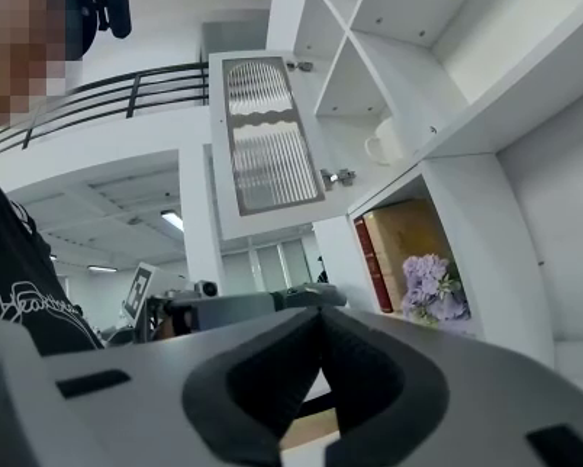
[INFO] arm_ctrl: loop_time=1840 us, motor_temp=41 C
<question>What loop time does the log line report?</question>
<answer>1840 us</answer>
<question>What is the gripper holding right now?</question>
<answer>Nothing that can be seen.</answer>
<question>Camera distance of the surface at (153,183)? Round it.</question>
<answer>approximately 254 cm</answer>
<question>Which is the closer of the two, the cup at pixel (386,141) or the surface at (263,97)?</question>
<answer>the cup at pixel (386,141)</answer>
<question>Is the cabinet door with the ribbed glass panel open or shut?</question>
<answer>The cabinet door is open.</answer>
<question>what depth is the surface at (479,328) at
Round it.</question>
<answer>approximately 22 cm</answer>
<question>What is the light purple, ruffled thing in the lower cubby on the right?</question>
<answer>It is a bunch of purple flowers.</answer>
